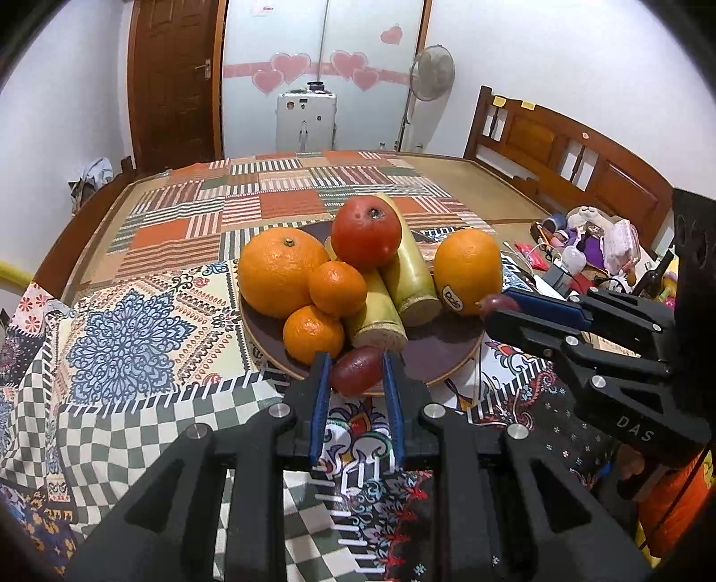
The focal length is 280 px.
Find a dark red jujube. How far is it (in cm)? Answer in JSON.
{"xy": [356, 370], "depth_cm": 11.4}
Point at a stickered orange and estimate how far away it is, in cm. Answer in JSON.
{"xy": [467, 271], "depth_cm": 16.5}
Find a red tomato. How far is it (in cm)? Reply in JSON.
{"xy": [365, 231], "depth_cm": 16.2}
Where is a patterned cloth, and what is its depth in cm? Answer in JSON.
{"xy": [130, 340], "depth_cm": 16.8}
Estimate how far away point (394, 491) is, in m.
0.120
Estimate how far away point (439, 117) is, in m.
1.673
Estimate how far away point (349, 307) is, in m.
0.154
